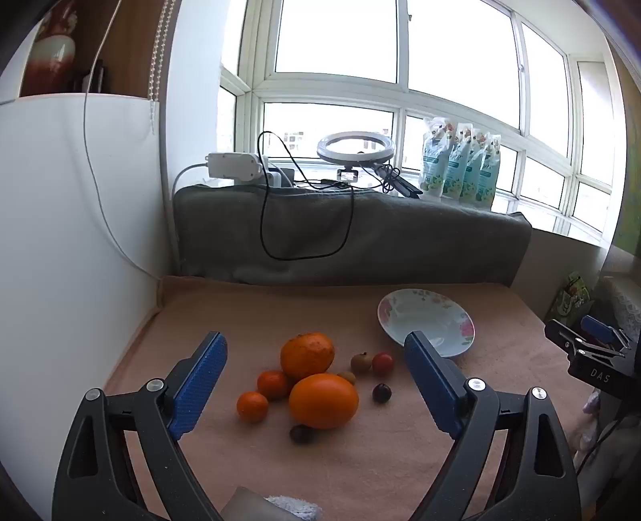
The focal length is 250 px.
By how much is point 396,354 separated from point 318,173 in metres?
0.947

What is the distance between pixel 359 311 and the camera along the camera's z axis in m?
0.439

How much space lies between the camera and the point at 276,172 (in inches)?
17.50

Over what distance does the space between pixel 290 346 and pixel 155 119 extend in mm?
447

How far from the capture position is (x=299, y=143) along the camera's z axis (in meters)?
1.103

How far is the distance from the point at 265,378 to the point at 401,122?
122.5 cm

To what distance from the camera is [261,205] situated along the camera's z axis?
0.413 metres

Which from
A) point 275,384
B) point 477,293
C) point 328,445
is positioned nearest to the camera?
point 328,445

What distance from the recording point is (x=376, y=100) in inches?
37.32

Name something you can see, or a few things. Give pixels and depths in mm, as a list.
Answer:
- smooth large orange (323, 400): 223 mm
- rougher large orange (308, 355): 275 mm
- small red fruit (383, 364): 309 mm
- dark round fruit (381, 392): 271 mm
- white power strip (233, 164): 410 mm
- brownish round fruit (360, 362): 314 mm

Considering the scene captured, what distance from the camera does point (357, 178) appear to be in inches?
30.78

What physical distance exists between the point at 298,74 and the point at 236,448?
1.277 meters

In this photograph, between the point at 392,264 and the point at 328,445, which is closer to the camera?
the point at 328,445

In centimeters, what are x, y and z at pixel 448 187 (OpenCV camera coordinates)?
(37.3, -22.2, 59.6)

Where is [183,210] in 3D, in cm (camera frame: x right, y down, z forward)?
(-25.3, -10.6, 41.3)

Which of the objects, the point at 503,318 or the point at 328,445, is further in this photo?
the point at 503,318

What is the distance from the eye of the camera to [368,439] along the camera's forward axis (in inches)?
8.86

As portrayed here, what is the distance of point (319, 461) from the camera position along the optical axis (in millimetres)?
200
